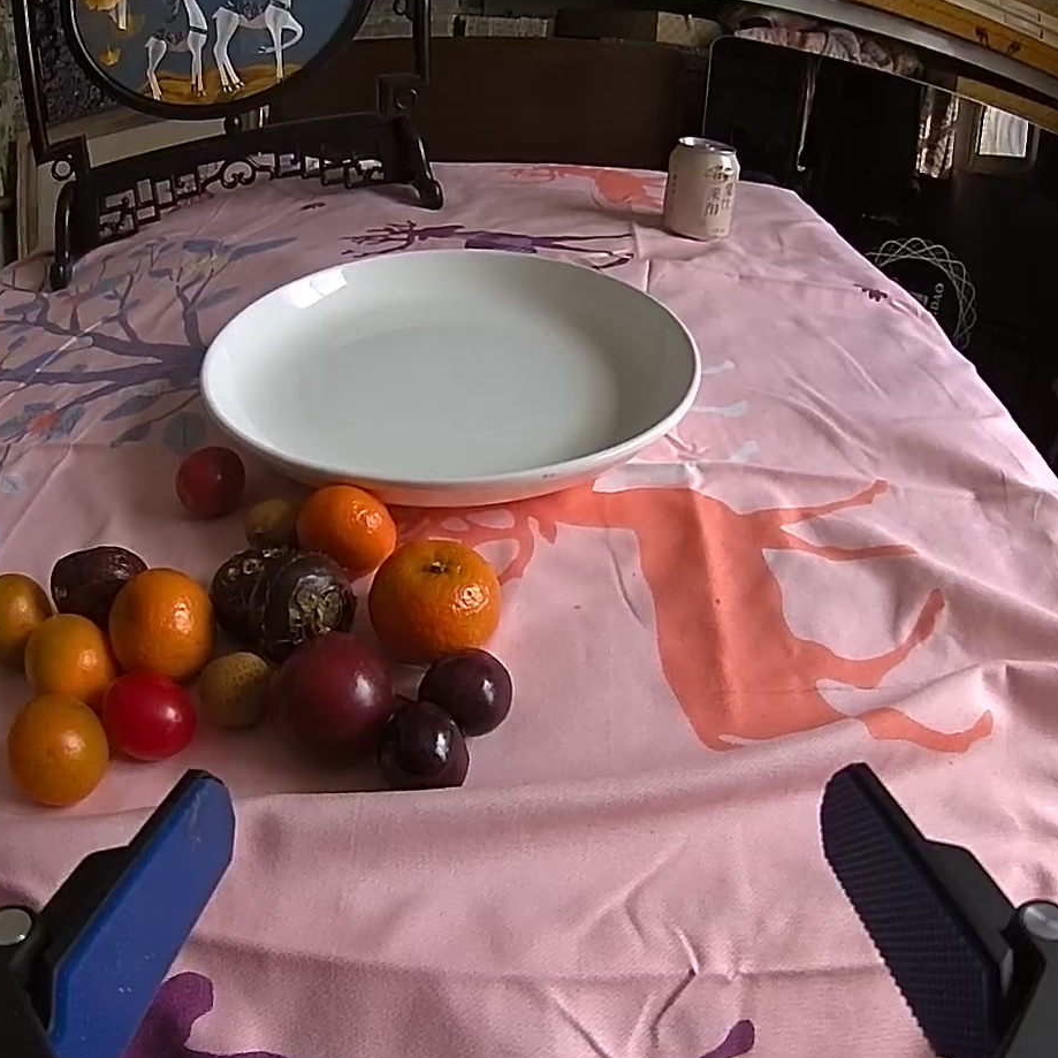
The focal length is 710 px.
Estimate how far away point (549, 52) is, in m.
1.05
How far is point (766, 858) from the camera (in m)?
0.19
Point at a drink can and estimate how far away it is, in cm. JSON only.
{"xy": [702, 170], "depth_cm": 53.8}
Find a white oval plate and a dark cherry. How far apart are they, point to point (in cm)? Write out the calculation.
White oval plate: at (427, 379), depth: about 36.8 cm
Dark cherry: at (421, 743), depth: about 19.5 cm
Difference in the image plane: about 15.4 cm
Depth difference = 36.8 - 19.5 = 17.3 cm
Straight-line distance = sqrt(difference in the image plane^2 + depth difference^2) = sqrt(15.4^2 + 17.3^2) = 23.2 cm
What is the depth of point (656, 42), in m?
1.06
